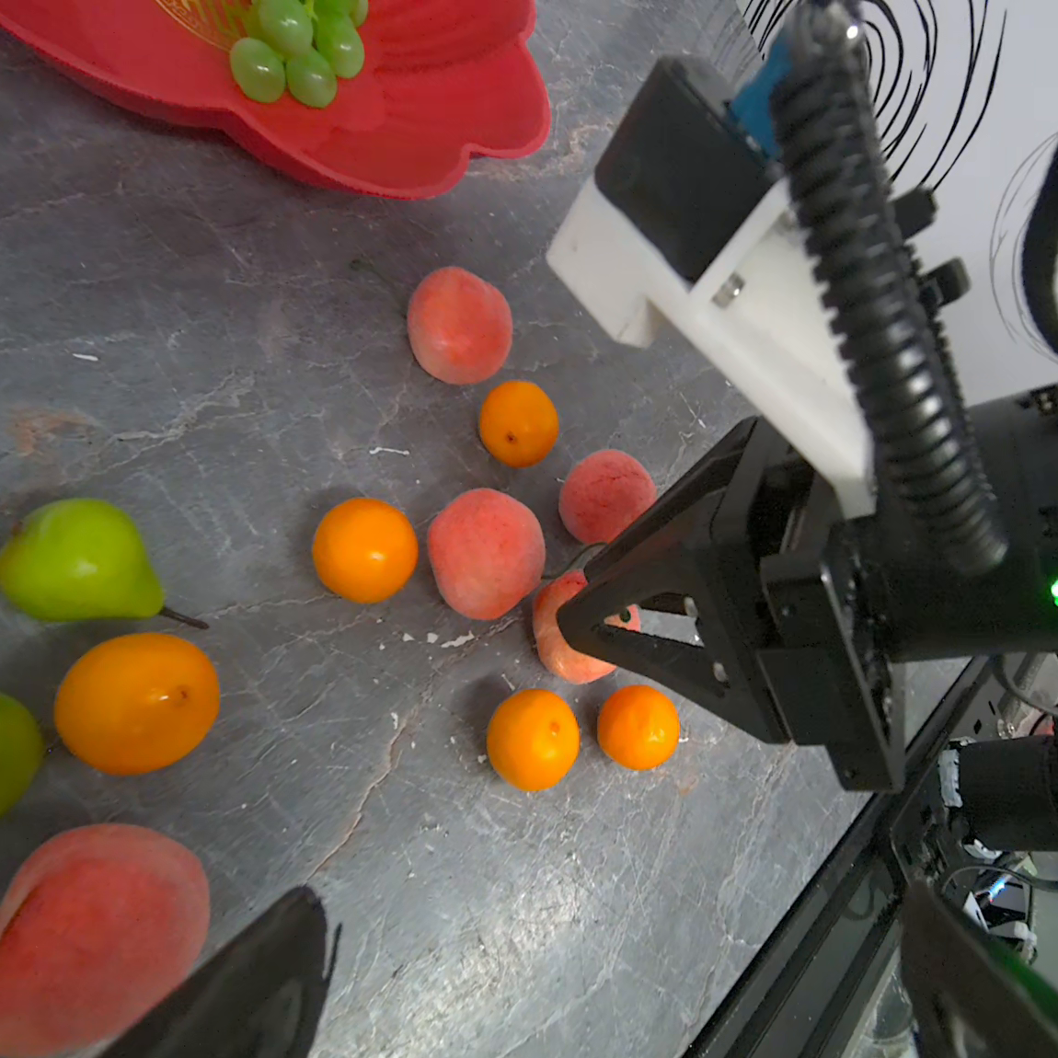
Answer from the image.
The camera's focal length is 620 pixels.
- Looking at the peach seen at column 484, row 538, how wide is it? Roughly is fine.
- 4 centimeters.
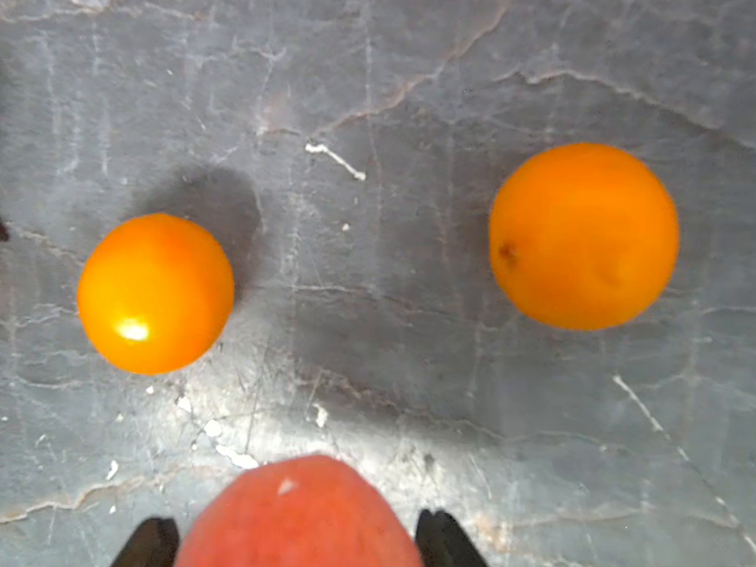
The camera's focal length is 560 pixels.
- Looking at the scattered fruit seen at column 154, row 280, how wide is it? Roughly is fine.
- 3 centimeters.
